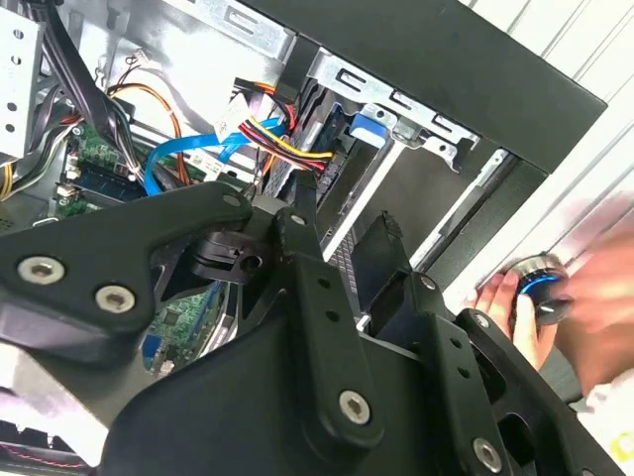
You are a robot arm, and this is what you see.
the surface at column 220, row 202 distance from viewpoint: 10.6 cm
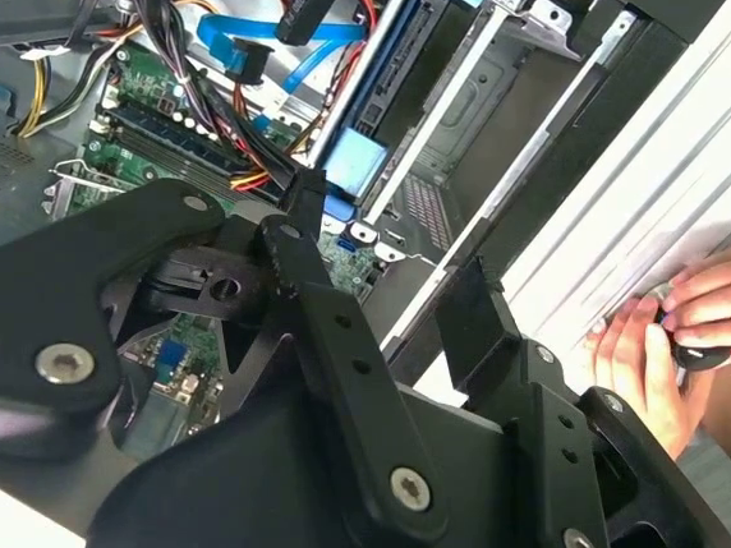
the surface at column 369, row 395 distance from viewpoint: 7.3 cm
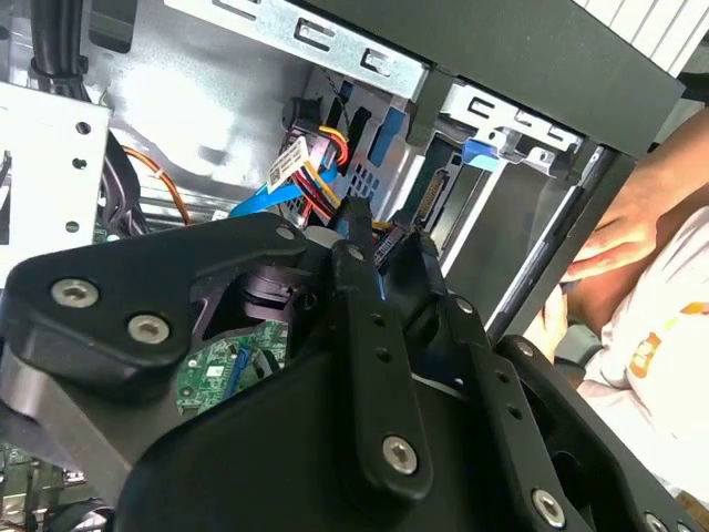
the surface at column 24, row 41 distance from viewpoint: 17.8 cm
